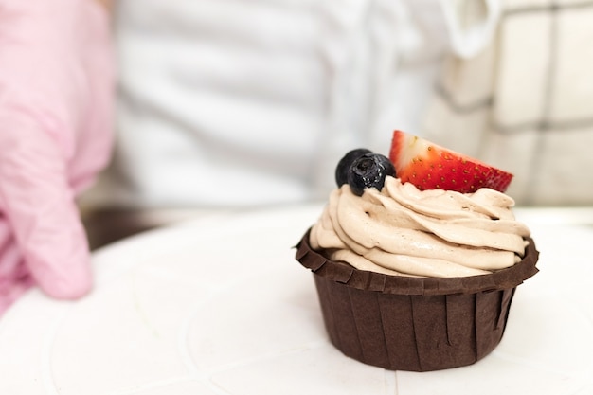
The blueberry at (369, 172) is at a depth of 32 centimeters.
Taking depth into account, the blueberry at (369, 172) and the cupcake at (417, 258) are 3 centimeters apart.
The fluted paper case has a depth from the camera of 31 centimeters.
